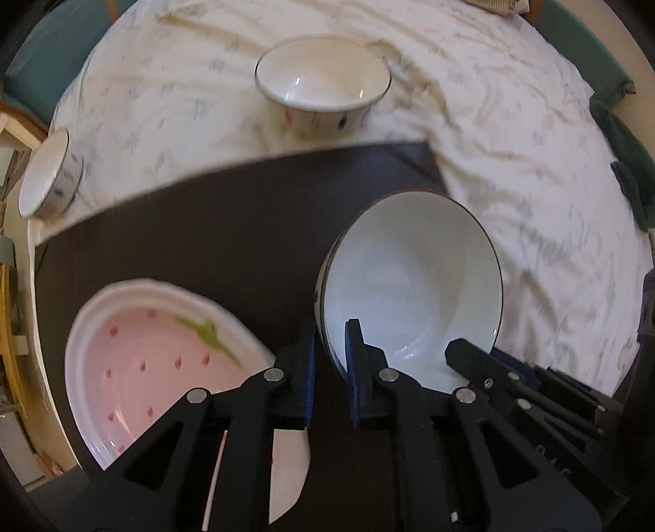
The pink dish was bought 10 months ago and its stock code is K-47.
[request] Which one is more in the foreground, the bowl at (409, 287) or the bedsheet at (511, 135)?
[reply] the bowl
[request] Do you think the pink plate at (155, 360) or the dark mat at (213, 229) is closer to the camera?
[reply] the pink plate
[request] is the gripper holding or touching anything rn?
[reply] One jaw is over the inside of the large white bowl and the other is outside it, but I can't tell if they're touching it.
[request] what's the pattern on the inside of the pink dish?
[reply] It looks like a strawberry, with small red seed marks and a green leafy stem.
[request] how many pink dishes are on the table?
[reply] Just one
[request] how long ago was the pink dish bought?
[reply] 10 months ago
